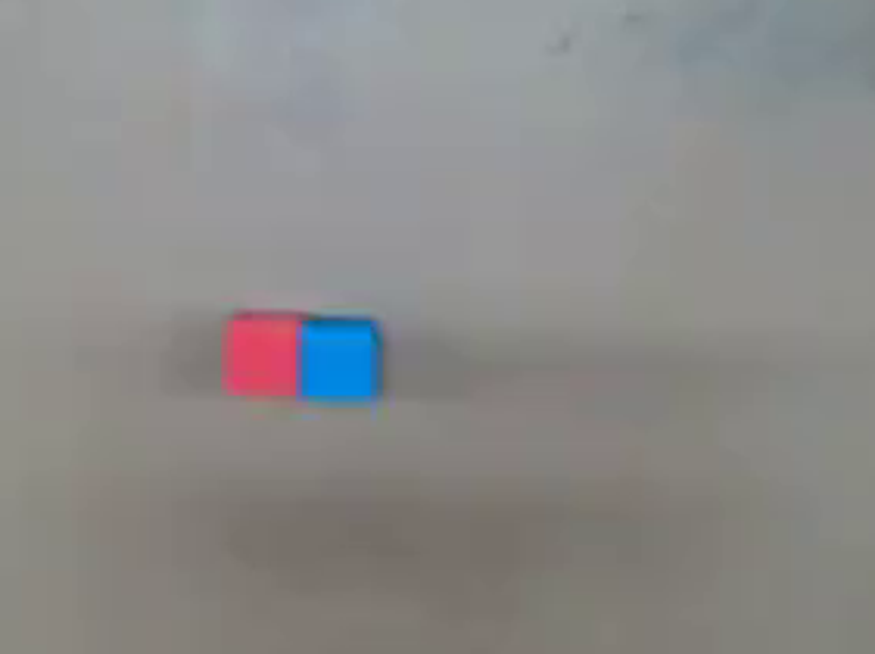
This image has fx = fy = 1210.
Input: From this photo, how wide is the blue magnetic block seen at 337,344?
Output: Around 3.8 centimeters across.
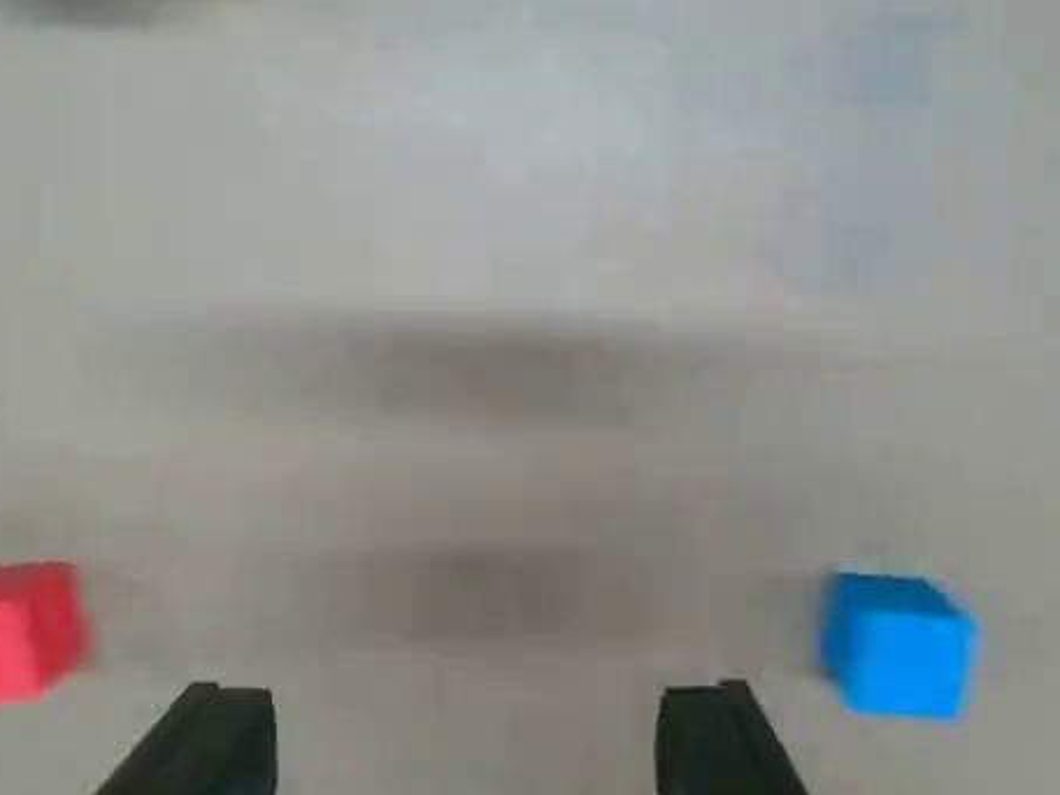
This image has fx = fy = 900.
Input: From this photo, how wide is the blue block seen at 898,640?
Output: Around 4.9 centimeters across.
